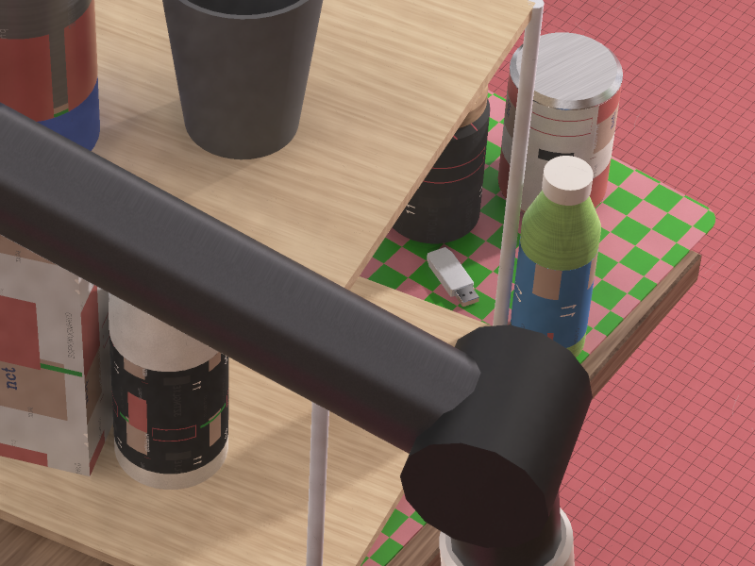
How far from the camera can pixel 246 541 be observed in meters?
1.601

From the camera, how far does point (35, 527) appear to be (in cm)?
160.6

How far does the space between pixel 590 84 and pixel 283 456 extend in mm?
319

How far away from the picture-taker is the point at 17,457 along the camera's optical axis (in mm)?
1634

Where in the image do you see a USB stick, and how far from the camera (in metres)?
[452,275], 1.760 metres

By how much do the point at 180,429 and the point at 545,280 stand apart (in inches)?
9.81

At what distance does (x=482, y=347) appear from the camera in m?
1.188

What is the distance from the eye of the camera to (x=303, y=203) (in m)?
1.410

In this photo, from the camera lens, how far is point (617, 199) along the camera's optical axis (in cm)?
182.6

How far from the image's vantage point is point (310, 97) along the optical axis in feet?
4.810

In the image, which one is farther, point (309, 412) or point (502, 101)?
point (502, 101)

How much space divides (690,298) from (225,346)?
1.552 meters

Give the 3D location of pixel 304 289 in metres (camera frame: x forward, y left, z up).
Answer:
(1.167, 0.032, -0.003)

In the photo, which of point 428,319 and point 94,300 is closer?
point 94,300

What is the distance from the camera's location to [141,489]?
1625 mm

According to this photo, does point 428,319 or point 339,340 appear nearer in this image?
point 339,340

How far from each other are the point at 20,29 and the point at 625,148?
5.070 feet

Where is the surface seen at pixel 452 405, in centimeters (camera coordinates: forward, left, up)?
(116.5, -3.2, -5.3)
